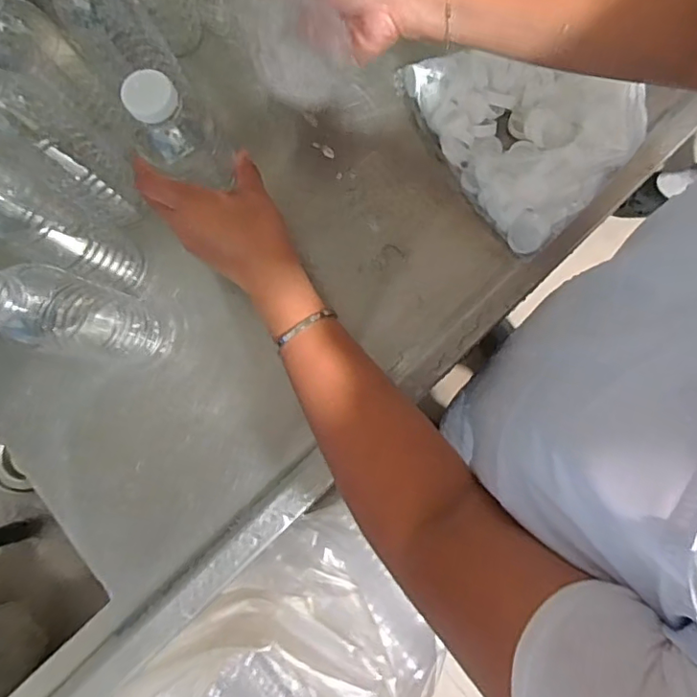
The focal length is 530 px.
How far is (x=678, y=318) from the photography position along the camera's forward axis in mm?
230

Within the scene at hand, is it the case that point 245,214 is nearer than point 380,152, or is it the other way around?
point 245,214

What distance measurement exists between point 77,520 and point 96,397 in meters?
0.11

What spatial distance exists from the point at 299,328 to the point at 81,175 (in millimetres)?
228

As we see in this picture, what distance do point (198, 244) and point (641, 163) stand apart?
421 mm

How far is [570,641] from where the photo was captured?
0.705 ft

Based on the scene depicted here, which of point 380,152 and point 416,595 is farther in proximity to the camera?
point 380,152

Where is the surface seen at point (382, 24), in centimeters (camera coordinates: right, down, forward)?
(2.6, -25.4, 38.8)

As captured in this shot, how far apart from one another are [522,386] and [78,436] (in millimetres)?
390

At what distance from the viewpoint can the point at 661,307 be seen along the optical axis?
0.808ft

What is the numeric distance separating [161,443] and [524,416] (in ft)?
1.10

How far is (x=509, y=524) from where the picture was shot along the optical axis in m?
0.31

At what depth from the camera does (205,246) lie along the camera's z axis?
405mm

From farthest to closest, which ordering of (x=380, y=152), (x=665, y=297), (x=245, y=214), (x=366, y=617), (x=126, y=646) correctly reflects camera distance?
1. (x=366, y=617)
2. (x=380, y=152)
3. (x=126, y=646)
4. (x=245, y=214)
5. (x=665, y=297)

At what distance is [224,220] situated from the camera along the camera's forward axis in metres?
0.39

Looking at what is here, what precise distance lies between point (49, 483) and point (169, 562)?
0.13 m

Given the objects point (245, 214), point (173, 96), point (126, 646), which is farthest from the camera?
point (126, 646)

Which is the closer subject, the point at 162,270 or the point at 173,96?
the point at 173,96

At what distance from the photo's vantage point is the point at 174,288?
0.51 metres

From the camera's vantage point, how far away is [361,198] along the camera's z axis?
20.35 inches

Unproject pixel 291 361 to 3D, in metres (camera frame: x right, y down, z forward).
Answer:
(-0.040, 0.007, 0.386)

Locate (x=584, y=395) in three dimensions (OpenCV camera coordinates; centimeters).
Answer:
(11.1, 2.1, 25.1)

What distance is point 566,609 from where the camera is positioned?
0.738ft
